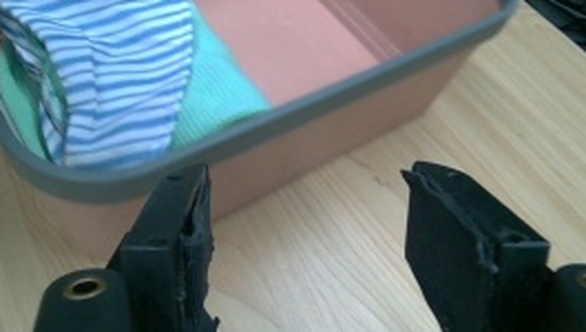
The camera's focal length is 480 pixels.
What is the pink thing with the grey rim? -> A plastic storage bin
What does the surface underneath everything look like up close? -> It is pale and has a wood-grain pattern.
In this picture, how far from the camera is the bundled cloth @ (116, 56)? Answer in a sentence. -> It's about 257 millimetres away.
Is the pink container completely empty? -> No, there is some fabric inside it.
